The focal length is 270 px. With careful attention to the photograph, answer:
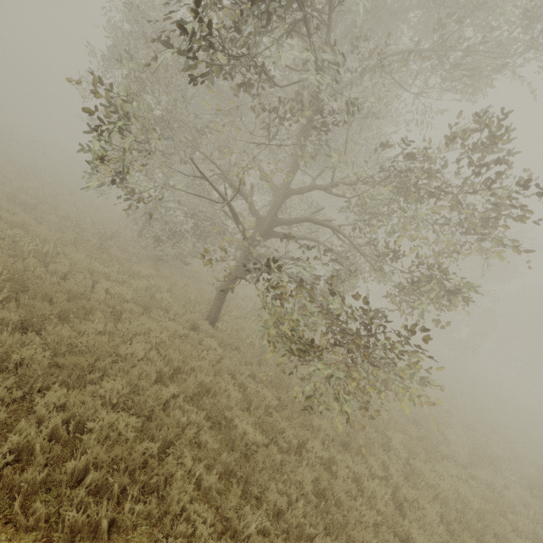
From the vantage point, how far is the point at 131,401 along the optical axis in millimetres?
4875

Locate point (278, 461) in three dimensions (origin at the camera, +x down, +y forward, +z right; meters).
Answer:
(3.33, 4.77, 0.13)

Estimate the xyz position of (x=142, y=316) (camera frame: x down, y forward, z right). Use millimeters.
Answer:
(1309, 7980, -3803)

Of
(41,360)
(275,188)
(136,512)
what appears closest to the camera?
(136,512)

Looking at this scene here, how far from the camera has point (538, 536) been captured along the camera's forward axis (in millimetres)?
6477

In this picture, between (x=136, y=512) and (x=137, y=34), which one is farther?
(x=137, y=34)

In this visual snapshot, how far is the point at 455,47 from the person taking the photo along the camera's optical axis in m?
6.99

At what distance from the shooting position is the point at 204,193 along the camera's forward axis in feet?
42.9

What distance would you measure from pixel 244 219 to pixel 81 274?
5452mm

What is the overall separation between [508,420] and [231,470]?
2139cm

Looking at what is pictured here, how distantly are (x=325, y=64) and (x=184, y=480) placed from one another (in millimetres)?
6949

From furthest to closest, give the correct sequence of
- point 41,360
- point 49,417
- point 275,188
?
point 275,188
point 41,360
point 49,417

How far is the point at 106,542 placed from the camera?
3.24m

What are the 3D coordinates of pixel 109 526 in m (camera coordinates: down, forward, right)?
(3.16, 3.37, -2.00)

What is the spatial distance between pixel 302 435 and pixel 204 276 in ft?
33.8

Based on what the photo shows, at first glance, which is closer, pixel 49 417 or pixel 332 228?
pixel 49 417

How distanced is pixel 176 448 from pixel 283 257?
7.63 metres

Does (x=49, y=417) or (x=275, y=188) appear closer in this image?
(x=49, y=417)

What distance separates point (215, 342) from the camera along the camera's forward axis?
8.01m

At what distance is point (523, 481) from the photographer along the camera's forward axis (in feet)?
27.8

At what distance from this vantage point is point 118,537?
11.0ft

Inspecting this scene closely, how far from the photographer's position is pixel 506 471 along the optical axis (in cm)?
940

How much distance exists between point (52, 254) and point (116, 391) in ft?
21.2
